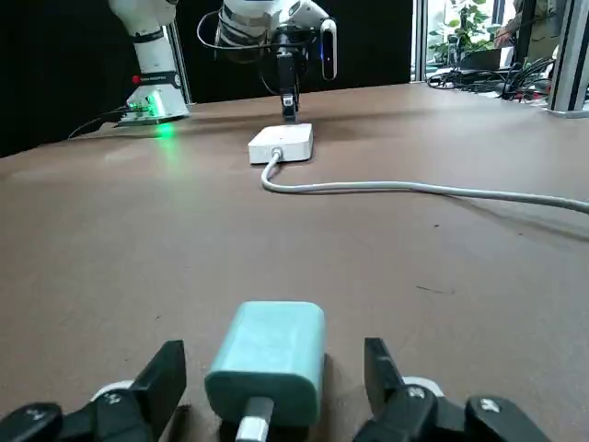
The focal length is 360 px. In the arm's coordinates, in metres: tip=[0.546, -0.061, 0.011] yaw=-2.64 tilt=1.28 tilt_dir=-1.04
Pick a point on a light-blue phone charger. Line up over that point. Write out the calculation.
Light-blue phone charger: pixel (264, 375)
Where the gripper would land: (276, 347)
Offset right in the picture: about -0.001 m
Offset up in the picture: about -0.028 m
Picture right, in the arm's axes = (cos(yaw), sin(yaw)) = (cos(-2.64), sin(-2.64)) = (-0.877, -0.481)
Picture up, in the arm's axes = (-sin(yaw), cos(yaw)) = (0.481, -0.877)
Move = offset right * picture right + offset up * picture up = -0.001 * (-0.877, -0.481) + (-0.028) * (0.481, -0.877) = (-0.013, 0.025) m
Goal = tip + move = (0.546, -0.061) + (-0.013, 0.025) = (0.533, -0.036) m
Length of the move = sqrt((-0.013)^2 + 0.025^2) = 0.028 m
Already lined up (within 0.02 m)? 0.028 >= 0.02, so no
